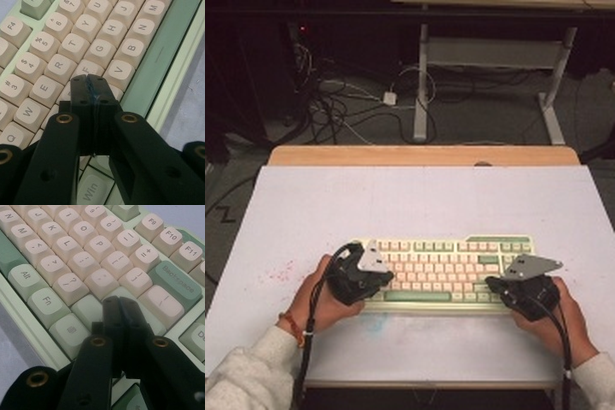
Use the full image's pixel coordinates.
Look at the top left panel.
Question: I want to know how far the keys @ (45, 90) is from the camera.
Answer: Approximately 12.1 centimeters.

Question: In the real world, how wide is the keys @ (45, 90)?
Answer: About 1.6 centimeters across.

